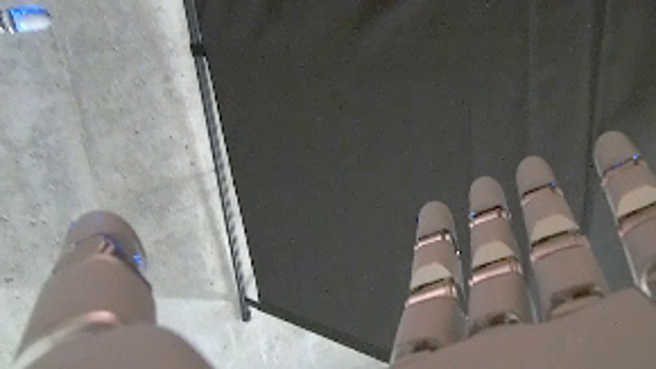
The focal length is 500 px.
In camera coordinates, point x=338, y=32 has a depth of thirty-one inches.
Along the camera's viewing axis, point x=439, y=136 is twenty-eight inches out.
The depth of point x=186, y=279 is forty-seven inches.
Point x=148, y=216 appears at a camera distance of forty-four inches.
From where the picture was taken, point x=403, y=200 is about thirty-two inches away.
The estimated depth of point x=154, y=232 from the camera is forty-five inches.
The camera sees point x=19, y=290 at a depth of forty-one inches.
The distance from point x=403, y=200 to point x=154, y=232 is twenty-three inches.
